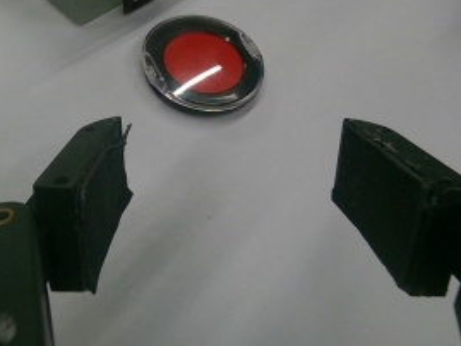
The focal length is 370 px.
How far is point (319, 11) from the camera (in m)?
0.235
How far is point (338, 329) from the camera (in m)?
0.139
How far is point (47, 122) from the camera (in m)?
0.162
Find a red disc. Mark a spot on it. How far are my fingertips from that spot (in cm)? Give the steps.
Where the fingertips would meet: at (227, 161), depth ≈ 11.2 cm
Red disc: at (203, 59), depth ≈ 18.6 cm
Ahead = object depth - fingertip depth = 18.6 - 11.2 = 7.4 cm
Right of the fingertips ≈ -0.5 cm
Down from the fingertips ≈ -4.7 cm
Total distance = sqrt(ahead^2 + right^2 + down^2) = sqrt(7.4^2 + (-0.5)^2 + (-4.7)^2) = 8.8 cm
